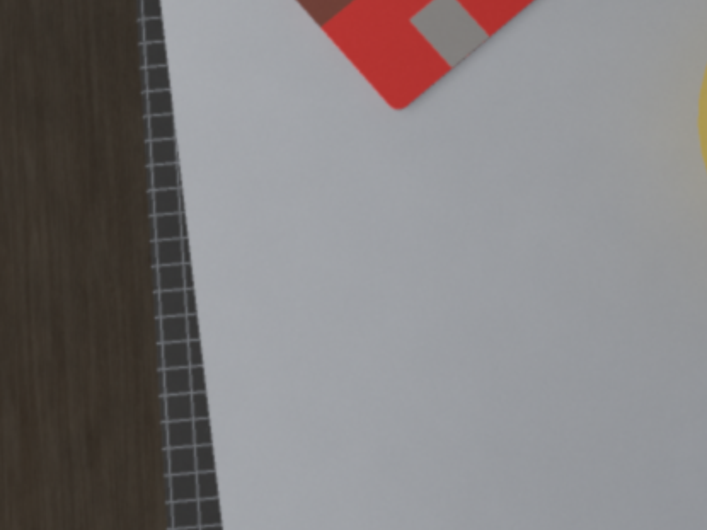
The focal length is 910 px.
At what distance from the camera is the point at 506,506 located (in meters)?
0.226

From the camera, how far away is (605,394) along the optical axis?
22.8 cm

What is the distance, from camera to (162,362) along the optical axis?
21.31 inches

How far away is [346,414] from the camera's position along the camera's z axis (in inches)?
9.17

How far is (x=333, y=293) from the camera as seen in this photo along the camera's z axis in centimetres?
23.8

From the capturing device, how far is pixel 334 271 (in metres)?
0.239

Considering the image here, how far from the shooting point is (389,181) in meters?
0.241

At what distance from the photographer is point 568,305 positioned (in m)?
0.232

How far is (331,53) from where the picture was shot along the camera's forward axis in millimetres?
248
